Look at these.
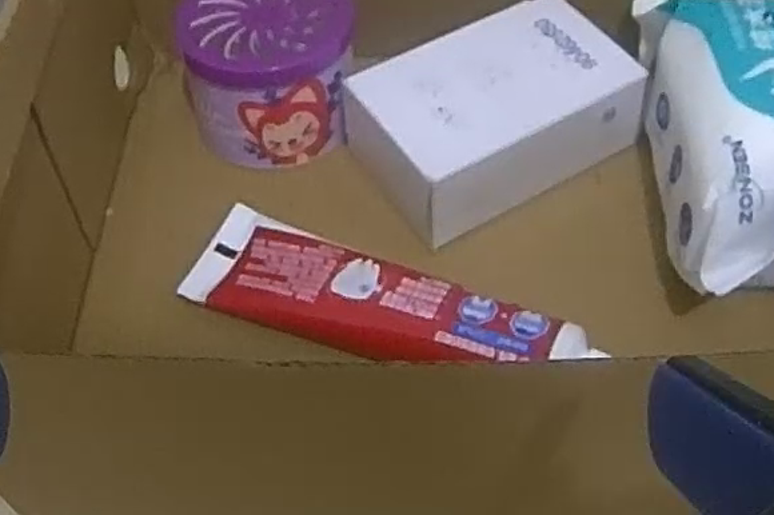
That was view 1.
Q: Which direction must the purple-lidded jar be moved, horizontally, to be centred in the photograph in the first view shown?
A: right
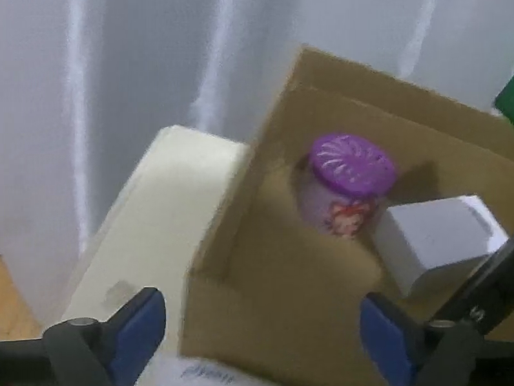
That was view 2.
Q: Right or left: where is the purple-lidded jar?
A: right
